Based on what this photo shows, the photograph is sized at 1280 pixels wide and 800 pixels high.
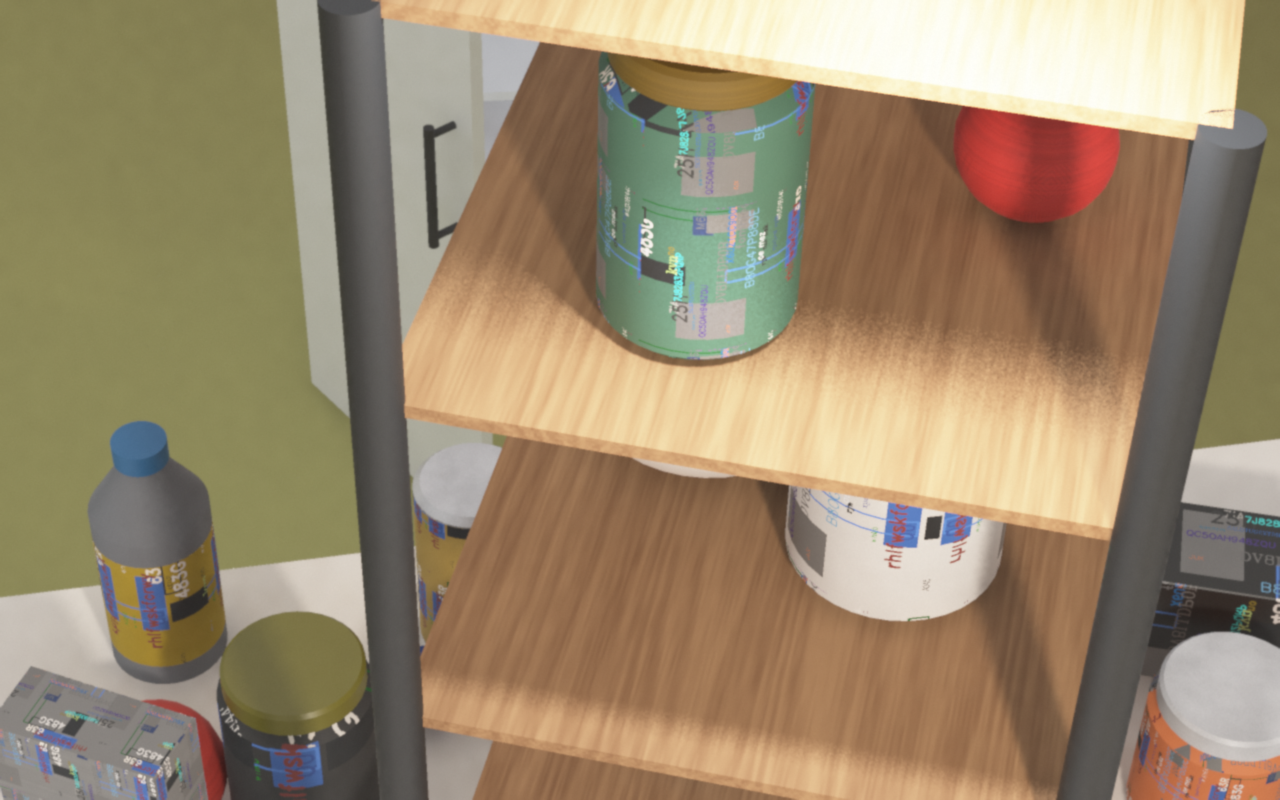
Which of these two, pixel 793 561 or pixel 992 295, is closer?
pixel 992 295

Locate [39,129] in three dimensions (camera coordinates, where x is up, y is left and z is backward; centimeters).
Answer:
(35.5, 78.9, -332.6)

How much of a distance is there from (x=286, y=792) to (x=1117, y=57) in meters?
0.695

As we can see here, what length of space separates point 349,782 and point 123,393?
1.731 metres

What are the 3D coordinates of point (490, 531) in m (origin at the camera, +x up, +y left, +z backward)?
(-0.055, 0.063, -1.059)

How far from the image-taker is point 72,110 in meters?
3.358

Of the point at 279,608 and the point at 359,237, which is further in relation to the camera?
the point at 279,608

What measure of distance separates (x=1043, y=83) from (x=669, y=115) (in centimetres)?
13.6

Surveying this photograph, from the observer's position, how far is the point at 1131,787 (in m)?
1.370

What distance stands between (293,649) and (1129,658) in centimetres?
54.5

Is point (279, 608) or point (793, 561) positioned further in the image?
point (279, 608)

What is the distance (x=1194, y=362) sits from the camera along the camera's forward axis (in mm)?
770

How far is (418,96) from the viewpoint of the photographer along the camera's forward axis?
96.67 inches

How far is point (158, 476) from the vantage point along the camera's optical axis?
135.6 cm

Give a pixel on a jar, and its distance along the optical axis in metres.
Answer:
(297, 711), 1.255 metres

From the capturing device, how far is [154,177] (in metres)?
3.256

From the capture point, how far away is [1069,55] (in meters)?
0.747

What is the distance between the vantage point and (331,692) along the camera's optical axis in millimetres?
1264
